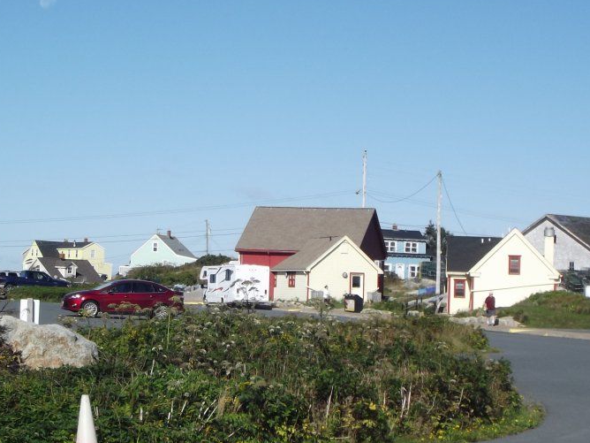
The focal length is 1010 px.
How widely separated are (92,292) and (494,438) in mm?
30167

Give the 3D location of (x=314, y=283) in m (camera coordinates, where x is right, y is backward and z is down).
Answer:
(1.32, -66.83, 4.11)

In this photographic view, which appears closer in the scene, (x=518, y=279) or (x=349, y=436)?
(x=349, y=436)

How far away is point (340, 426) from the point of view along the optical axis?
12282mm

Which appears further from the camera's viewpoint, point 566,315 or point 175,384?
point 566,315

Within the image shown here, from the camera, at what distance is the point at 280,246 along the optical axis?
243 ft

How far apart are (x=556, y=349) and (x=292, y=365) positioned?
713 inches

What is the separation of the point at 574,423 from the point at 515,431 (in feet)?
4.61

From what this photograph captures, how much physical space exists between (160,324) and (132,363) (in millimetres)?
2456

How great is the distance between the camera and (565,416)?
15042mm

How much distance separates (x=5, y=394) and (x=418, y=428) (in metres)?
5.14

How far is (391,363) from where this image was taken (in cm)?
1538

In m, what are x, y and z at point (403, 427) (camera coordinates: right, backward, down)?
(1.38, -12.79, 2.62)

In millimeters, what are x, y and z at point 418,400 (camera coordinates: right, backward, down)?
(1632, -13328, 2376)

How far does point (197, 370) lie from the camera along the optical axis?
14.1 metres

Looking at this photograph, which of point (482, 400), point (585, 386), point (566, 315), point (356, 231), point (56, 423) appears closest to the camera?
point (56, 423)

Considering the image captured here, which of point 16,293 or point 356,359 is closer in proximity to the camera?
point 356,359

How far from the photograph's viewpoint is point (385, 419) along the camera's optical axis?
12441 mm

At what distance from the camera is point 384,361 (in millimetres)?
15431

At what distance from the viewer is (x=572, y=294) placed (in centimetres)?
5530

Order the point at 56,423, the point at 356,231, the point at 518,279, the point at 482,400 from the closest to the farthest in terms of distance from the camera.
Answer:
1. the point at 56,423
2. the point at 482,400
3. the point at 518,279
4. the point at 356,231

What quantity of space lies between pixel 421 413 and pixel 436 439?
0.77 m

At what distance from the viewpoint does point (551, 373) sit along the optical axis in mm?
22356
